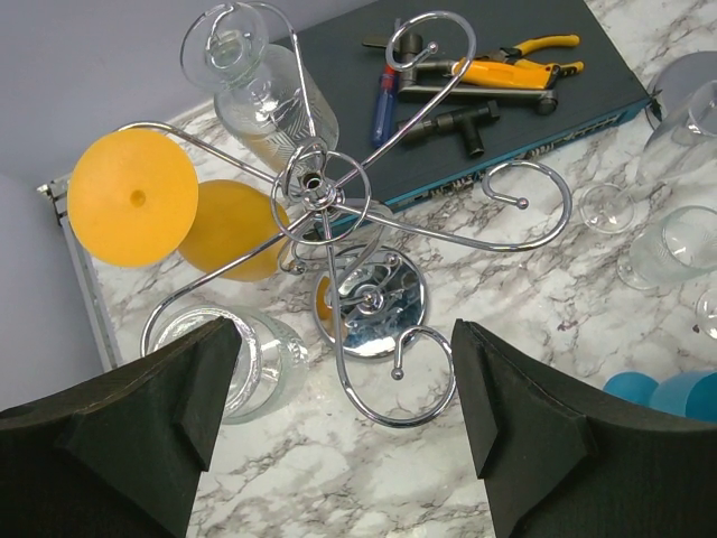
Q1. Compared to the spot at (x=149, y=183), how much farther from the lens is the spot at (x=625, y=240)? Round it.
A1. 0.30 m

Q2. Checking: how far is the spot at (x=366, y=346) from my camera right now? Round it.
A2. 0.53 m

Q3. is the spot at (x=44, y=252) nearer to camera compared to the spot at (x=251, y=450)
A3. nope

Q4. Guess how far the spot at (x=555, y=448) is from the lens. Round it.
A4. 0.07 m

Q5. How far is the spot at (x=457, y=207) from where the picture was taken? Round it.
A5. 0.57 m

Q6. How distant is the spot at (x=44, y=252) from the spot at (x=366, y=346)? Round it.
A6. 0.47 m

Q7. I'm wondering how far the spot at (x=251, y=450) is from the spot at (x=149, y=183). Round it.
A7. 0.39 m

